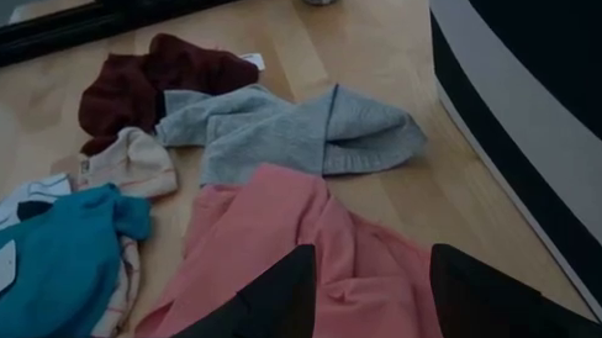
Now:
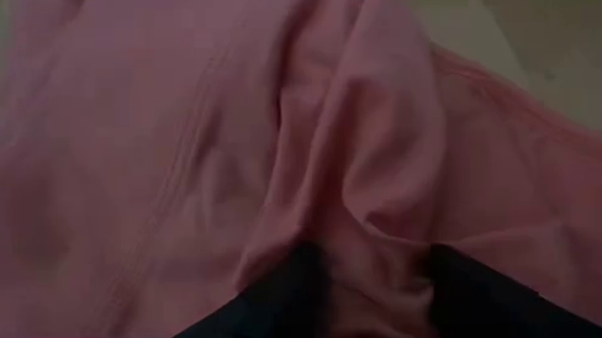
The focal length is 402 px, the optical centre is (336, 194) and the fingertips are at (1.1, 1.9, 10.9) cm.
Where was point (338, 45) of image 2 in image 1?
[316, 219]
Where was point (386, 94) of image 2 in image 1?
[329, 233]
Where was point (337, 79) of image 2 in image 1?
[315, 230]
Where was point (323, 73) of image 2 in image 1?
[311, 229]
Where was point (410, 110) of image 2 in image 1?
[339, 238]
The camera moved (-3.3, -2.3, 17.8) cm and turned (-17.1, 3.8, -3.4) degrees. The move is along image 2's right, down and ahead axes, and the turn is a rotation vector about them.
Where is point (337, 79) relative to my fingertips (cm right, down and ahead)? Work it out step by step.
Match in image 1: (315, 230)
Lens distortion: small
Without the rotation = (315, 230) rotated by (17.1, -3.8, 3.4) degrees = (289, 106)
Parallax in x = 289 - 337 = -48 px
Pixels from centre = 289 - 336 = -47 px
Depth = (focal length * move right - pixels from centre * move ahead) / parallax = (402 * (-3.3) - (-47) * 17.8) / (-48) = (-1326.6 - (-836.6)) / (-48) = -490 / (-48) = 10.2 cm
Right of the camera = (x - centre x) * depth / focal length = (337 - 336) * 10.2 / 402 = 0.0 cm
Down from the camera = (y - centre y) * depth / focal length = (79 - 194) * 10.2 / 402 = -2.9 cm
Offset = (right, down, depth) - fingertips = (0.0, -2.9, 10.2) - (1.1, 1.9, 10.9) = (-1.1, -4.8, -0.7) cm
Between the fingers? no
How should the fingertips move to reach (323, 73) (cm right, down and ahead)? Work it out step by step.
Match in image 1: (311, 229)
Lens distortion: small
Without the rotation = (311, 229) rotated by (17.1, -3.8, 3.4) degrees = (285, 105)
Parallax in x = 285 - 323 = -38 px
Pixels from centre = 285 - 336 = -51 px
Depth = (focal length * move right - pixels from centre * move ahead) / parallax = (402 * (-3.3) - (-51) * 17.8) / (-38) = (-1326.6 - (-907.8)) / (-38) = -418.8 / (-38) = 11.0 cm
Right of the camera = (x - centre x) * depth / focal length = (323 - 336) * 11.0 / 402 = -0.4 cm
Down from the camera = (y - centre y) * depth / focal length = (73 - 194) * 11.0 / 402 = -3.3 cm
Offset = (right, down, depth) - fingertips = (-0.4, -3.3, 11.0) - (1.1, 1.9, 10.9) = (-1.5, -5.2, 0.1) cm
Between the fingers? no
